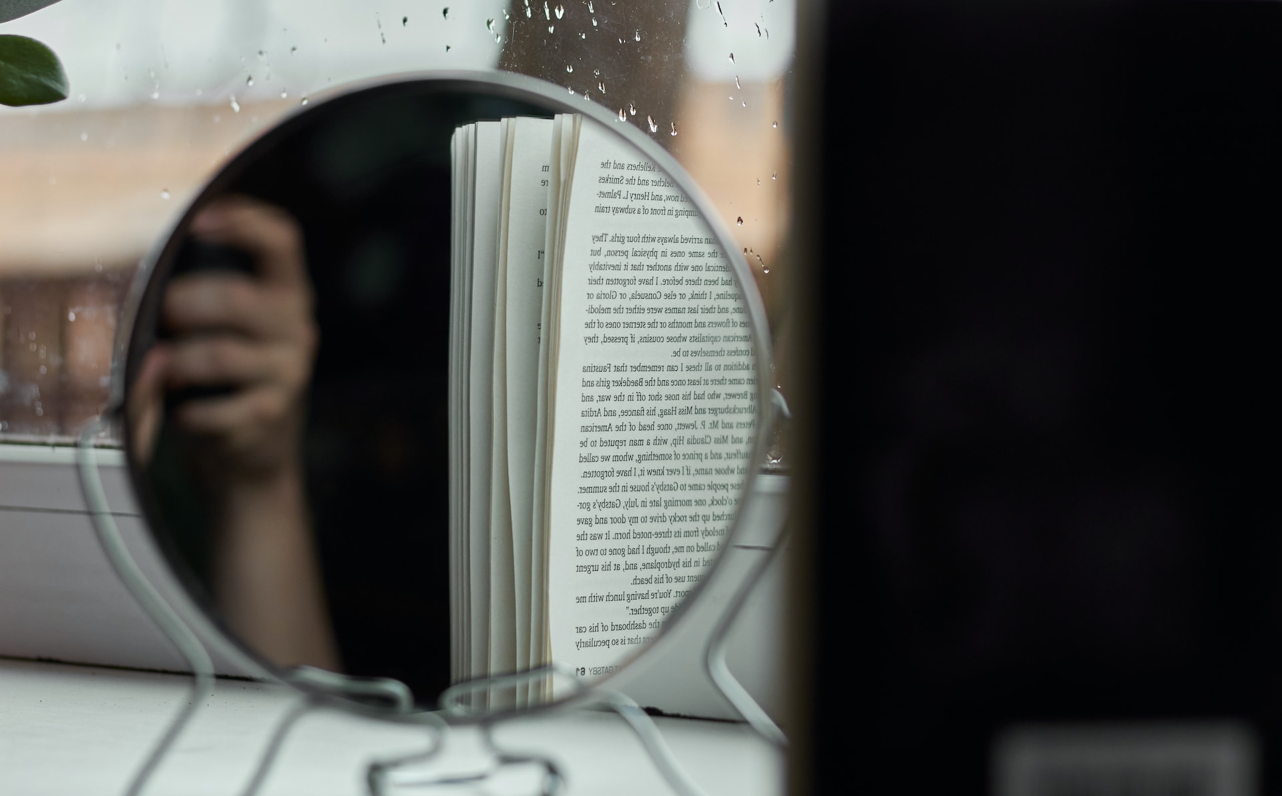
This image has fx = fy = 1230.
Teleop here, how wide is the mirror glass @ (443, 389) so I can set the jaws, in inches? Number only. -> 6.5
